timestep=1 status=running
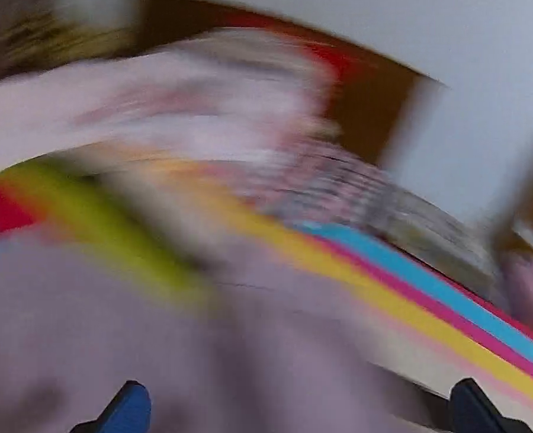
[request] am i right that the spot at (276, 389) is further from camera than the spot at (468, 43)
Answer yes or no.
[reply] no
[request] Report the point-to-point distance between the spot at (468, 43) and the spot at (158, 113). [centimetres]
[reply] ~123.0 cm
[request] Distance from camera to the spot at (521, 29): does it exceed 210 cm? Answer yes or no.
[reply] no
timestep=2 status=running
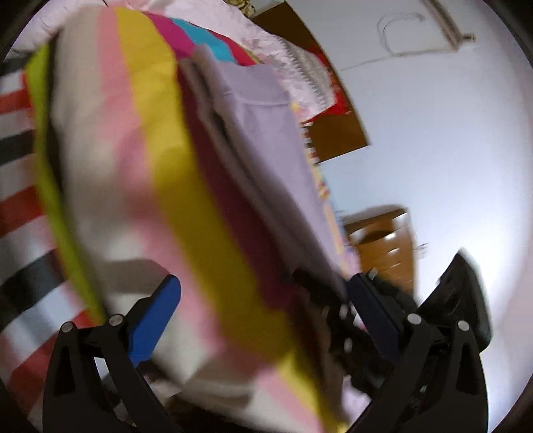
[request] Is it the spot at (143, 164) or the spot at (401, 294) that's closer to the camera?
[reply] the spot at (143, 164)
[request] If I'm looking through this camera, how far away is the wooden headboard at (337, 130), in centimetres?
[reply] ~146.9 cm
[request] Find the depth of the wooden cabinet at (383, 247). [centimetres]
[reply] ~159.8 cm
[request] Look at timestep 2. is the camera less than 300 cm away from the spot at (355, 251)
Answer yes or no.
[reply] yes
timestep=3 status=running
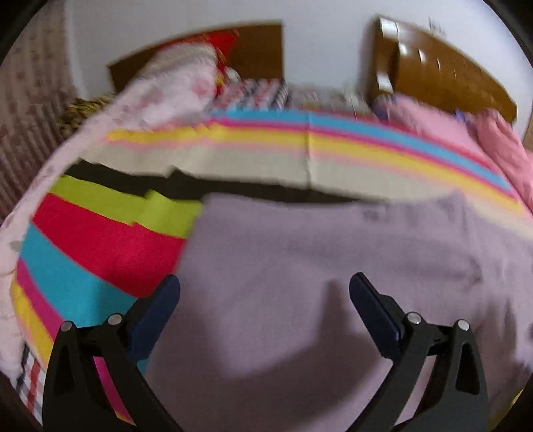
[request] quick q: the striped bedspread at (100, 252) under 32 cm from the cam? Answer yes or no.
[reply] yes
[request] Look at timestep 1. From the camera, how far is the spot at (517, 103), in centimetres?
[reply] ~124.7 cm
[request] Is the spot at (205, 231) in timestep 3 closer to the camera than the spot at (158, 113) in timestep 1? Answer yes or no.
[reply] yes
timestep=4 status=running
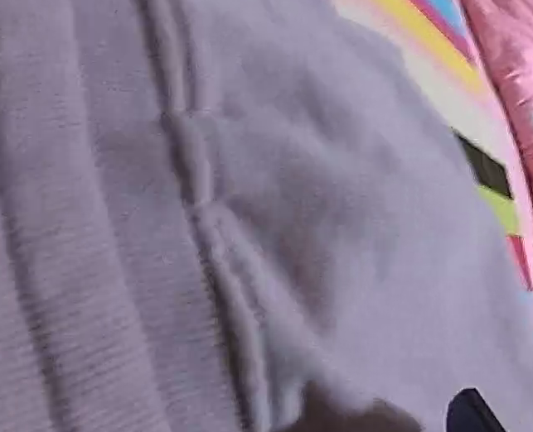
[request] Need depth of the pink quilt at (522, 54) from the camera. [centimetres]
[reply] ~105.3 cm
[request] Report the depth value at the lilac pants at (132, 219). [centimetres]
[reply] ~9.3 cm
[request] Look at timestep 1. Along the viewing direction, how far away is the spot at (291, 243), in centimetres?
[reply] ~39.5 cm
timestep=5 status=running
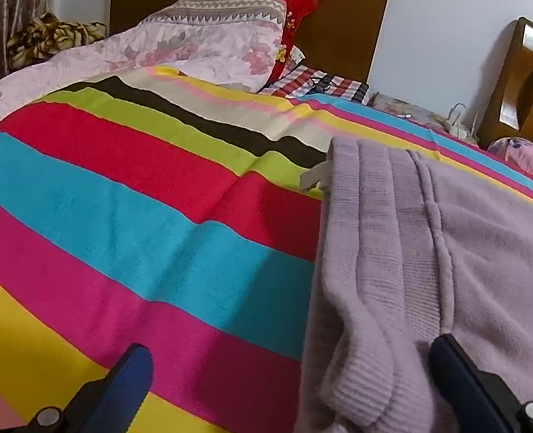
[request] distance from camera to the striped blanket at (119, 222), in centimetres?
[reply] ~20.1 cm
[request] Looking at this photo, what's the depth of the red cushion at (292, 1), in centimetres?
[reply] ~121.7 cm
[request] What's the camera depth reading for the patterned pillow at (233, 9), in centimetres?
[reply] ~110.6 cm
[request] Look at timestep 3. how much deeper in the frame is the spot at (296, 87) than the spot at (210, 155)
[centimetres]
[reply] ~91.7 cm
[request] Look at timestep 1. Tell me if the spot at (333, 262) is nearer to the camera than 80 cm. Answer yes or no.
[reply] yes
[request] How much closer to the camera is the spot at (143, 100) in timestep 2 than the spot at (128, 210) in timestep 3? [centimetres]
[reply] 8.8 cm
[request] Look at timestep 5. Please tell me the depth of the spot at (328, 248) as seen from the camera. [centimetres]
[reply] ~14.0 cm
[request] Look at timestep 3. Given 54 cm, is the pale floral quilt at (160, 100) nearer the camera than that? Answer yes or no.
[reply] no
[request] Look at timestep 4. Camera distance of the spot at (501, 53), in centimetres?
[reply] ~105.5 cm
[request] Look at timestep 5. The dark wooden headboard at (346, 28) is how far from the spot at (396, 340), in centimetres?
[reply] ~159.0 cm
